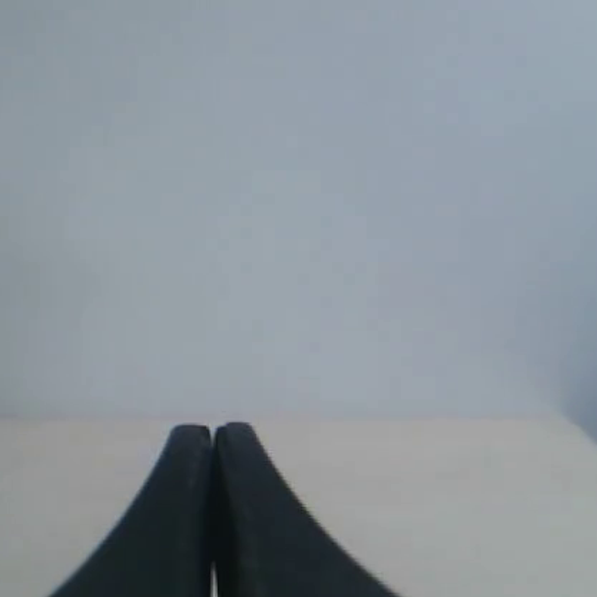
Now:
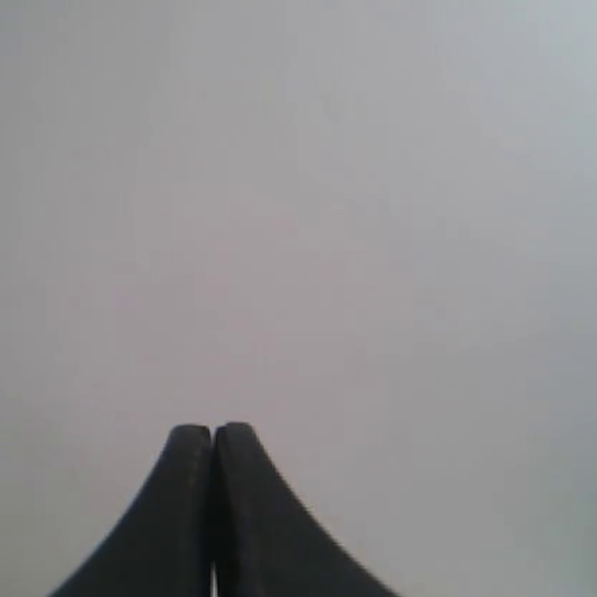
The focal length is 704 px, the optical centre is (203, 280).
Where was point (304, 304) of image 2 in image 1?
[314, 86]
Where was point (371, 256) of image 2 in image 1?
[395, 39]
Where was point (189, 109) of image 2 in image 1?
out of view
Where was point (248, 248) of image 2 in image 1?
[261, 15]
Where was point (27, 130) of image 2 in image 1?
out of view
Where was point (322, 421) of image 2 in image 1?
[315, 213]
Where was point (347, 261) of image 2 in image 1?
[367, 41]
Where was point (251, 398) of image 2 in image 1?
[245, 183]
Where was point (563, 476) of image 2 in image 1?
[544, 287]
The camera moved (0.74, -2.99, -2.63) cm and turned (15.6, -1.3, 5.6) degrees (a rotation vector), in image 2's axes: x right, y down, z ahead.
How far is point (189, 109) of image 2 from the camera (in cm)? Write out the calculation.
Same point in image 1: out of view, so can't triangulate
Depth ≈ 67.9 cm
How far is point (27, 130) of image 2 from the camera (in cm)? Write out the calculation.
Same point in image 1: out of view, so can't triangulate
Depth ≈ 67.9 cm
